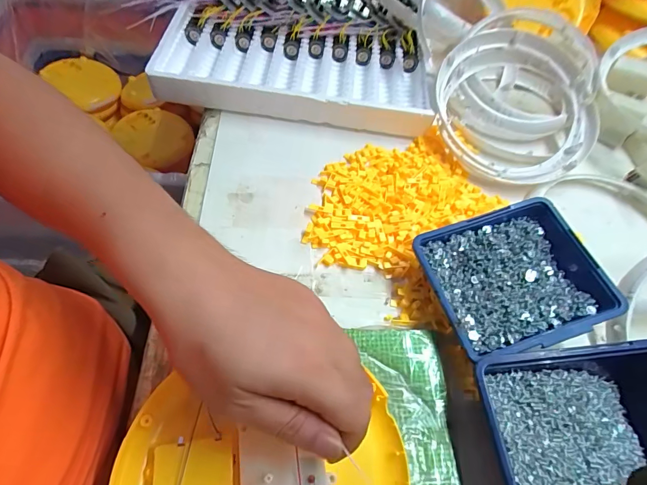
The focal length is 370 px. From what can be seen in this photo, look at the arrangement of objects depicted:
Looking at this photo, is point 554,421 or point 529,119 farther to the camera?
point 529,119

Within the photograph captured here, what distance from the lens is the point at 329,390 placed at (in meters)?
0.20

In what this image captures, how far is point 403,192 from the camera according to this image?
0.41 metres

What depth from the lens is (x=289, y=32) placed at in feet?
1.70

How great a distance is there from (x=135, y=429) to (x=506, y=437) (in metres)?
0.25

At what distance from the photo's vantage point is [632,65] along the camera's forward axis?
46.5 centimetres

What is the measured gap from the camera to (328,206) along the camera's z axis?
0.40m

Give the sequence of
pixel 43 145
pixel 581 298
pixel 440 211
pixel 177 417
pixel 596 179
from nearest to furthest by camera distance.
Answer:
pixel 43 145 → pixel 177 417 → pixel 581 298 → pixel 440 211 → pixel 596 179

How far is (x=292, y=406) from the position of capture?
198 millimetres

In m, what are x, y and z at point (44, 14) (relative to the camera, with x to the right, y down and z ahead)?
(-0.687, -0.561, 0.921)

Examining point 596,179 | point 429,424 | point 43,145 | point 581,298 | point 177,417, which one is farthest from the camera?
point 596,179

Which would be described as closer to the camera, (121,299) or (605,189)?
(121,299)

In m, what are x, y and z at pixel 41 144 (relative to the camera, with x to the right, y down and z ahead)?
(-0.175, -0.061, 0.232)

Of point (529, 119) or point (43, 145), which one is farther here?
point (529, 119)

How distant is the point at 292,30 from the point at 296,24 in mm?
11

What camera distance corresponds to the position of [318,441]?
0.648 feet

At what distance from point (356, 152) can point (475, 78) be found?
0.20m

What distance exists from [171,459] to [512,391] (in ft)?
0.80

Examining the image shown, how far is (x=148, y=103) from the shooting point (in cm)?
96.6

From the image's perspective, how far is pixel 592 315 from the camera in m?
0.30

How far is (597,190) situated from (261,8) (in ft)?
1.63

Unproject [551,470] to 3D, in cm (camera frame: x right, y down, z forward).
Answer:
(15.4, 15.4, 25.3)

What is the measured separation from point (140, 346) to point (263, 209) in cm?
18.3
